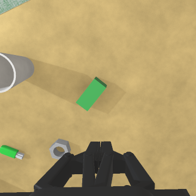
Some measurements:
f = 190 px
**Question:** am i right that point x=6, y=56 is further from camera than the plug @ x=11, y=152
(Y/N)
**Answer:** N

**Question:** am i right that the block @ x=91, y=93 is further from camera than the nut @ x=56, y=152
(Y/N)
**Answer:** N

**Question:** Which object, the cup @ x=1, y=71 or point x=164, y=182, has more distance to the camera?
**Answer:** point x=164, y=182

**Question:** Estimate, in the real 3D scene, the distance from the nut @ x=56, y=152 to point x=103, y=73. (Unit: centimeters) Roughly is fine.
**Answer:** about 21 centimeters

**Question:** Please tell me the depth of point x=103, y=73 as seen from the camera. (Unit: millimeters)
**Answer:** about 390 millimeters

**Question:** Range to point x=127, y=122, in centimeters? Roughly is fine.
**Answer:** about 41 centimeters

